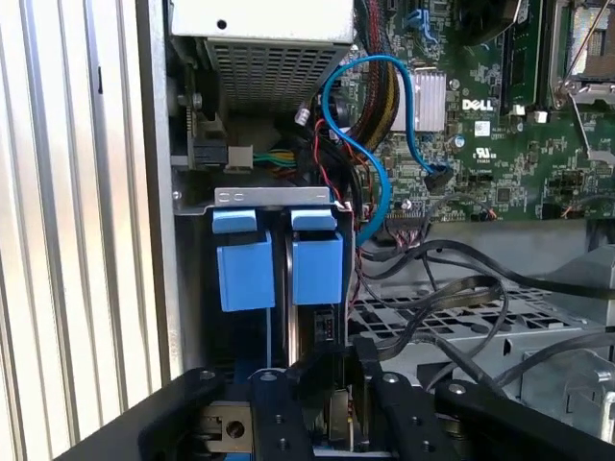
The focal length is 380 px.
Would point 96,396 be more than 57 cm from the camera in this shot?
No.
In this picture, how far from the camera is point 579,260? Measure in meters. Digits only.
0.265
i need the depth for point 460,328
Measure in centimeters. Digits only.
24.7
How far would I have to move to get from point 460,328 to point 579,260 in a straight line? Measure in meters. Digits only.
0.103
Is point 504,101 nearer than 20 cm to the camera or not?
No.
